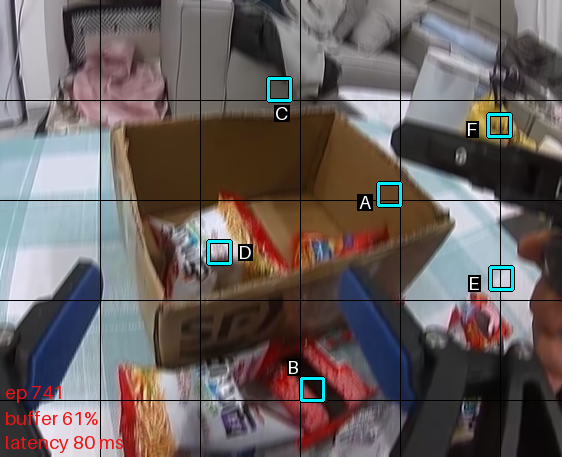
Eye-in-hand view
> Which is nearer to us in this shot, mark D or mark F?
Mark D
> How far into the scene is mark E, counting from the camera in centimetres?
33.6 centimetres
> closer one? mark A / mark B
Mark B
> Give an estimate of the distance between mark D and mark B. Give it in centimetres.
10.5 centimetres
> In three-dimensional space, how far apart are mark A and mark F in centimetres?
74.2 centimetres
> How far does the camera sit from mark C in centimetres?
121.1 centimetres
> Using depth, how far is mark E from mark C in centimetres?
108.6 centimetres
